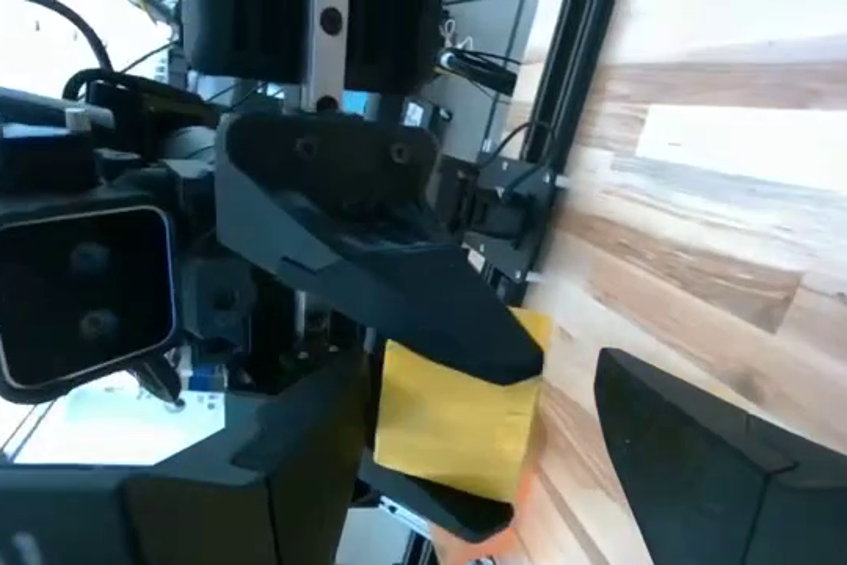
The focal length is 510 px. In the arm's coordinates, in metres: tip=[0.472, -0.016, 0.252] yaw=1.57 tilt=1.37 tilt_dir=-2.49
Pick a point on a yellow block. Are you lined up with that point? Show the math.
Yellow block: pixel (454, 416)
Spot straight below the gripper: (486, 373)
Gap right in the picture ≈ 0.002 m
Gap up in the picture ≈ -0.011 m
Picture right, in the arm's axes = (cos(yaw), sin(yaw)) = (cos(1.57), sin(1.57)) = (0.001, 1.000)
Picture up, in the arm's axes = (-sin(yaw), cos(yaw)) = (-1.000, 0.001)
Move = gap right * picture right + gap up * picture up = 0.002 * (0.001, 1.000) + (-0.011) * (-1.000, 0.001) = (0.011, 0.002) m
Goal = tip + move = (0.472, -0.016) + (0.011, 0.002) = (0.483, -0.014) m
Distance to move = sqrt(0.011^2 + 0.002^2) = 0.011 m
Lined up (within 0.02 m)? 0.011 < 0.02, so yes
